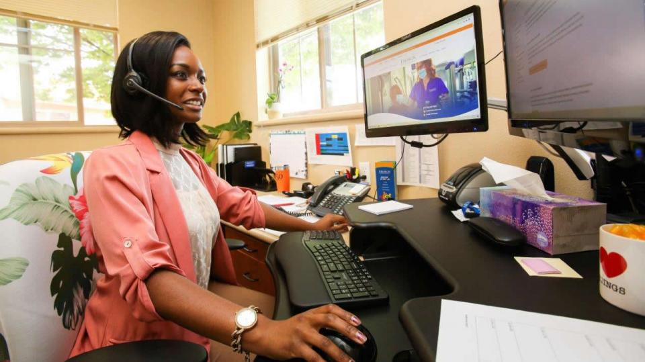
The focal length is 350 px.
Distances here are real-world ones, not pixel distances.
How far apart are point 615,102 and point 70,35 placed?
11.1ft

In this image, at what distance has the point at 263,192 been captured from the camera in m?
2.17

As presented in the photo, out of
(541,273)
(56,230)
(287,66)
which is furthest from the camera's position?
(287,66)

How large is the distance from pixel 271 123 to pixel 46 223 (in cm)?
173

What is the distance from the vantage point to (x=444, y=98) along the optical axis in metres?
1.04

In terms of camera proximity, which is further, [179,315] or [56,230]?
[56,230]

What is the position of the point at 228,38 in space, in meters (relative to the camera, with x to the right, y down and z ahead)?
(-0.77, -1.18, 2.92)

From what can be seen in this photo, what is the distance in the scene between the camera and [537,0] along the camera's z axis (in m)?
0.70

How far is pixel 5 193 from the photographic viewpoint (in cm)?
70

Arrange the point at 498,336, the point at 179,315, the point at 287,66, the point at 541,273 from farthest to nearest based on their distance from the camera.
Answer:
1. the point at 287,66
2. the point at 179,315
3. the point at 541,273
4. the point at 498,336

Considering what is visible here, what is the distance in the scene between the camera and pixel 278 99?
8.20 ft

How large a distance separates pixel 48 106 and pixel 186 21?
126cm

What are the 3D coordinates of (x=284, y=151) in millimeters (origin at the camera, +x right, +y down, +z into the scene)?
(-241, -188, 2248)

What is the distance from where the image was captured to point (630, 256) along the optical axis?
425mm

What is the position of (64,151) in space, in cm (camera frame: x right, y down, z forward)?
(-189, -22, 259)

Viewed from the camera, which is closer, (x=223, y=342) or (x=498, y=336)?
(x=498, y=336)

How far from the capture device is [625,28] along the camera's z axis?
17.9 inches

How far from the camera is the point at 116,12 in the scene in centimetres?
273

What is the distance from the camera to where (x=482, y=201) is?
0.84 m

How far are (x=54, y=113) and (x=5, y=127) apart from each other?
0.36 metres

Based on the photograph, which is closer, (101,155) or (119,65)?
(101,155)

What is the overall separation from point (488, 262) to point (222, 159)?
6.66ft

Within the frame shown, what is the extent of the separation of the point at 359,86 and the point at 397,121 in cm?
86
